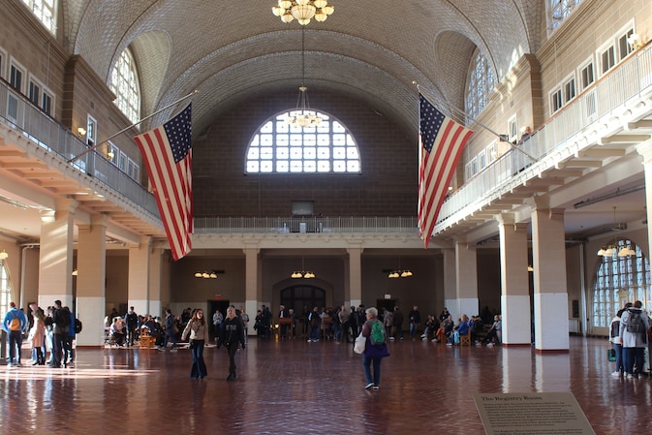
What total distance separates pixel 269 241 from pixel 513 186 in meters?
16.7

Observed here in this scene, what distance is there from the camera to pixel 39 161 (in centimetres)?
1551

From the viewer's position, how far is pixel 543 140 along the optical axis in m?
17.2

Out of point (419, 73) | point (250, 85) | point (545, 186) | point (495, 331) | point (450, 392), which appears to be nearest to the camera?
point (450, 392)

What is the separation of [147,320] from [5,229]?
8.50 metres

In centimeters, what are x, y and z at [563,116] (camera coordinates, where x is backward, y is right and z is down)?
(-1607, 532, -226)

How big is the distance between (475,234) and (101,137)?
1521cm

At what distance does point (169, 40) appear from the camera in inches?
1115

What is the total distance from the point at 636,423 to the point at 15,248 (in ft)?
98.4

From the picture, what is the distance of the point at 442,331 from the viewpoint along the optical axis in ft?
94.9

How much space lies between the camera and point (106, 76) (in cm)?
2453

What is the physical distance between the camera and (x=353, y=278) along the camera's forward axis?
33.3 m

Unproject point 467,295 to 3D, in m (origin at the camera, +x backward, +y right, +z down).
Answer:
(-30.48, 6.06, 3.37)

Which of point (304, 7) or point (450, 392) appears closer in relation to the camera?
point (450, 392)

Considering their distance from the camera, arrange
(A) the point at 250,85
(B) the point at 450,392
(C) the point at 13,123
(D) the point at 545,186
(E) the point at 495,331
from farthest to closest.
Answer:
1. (A) the point at 250,85
2. (E) the point at 495,331
3. (D) the point at 545,186
4. (C) the point at 13,123
5. (B) the point at 450,392

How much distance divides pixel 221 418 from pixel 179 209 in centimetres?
941

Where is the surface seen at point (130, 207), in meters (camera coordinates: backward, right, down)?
(-23.67, -6.60, -0.33)

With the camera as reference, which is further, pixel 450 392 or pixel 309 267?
pixel 309 267

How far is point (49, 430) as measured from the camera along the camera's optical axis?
781cm

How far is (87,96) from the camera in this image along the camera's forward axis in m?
23.0

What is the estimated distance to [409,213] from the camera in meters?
39.6

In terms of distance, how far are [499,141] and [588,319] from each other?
11536 millimetres
